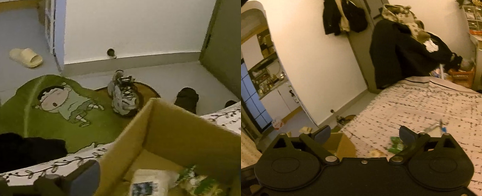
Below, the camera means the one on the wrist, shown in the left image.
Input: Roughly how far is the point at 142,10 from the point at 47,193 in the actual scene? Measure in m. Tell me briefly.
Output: Approximately 1.29 m.
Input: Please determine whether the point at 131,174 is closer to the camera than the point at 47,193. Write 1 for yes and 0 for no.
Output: 0
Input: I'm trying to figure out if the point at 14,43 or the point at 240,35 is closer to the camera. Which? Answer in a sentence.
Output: The point at 240,35 is closest.
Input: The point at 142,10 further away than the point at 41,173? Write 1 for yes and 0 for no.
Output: 1
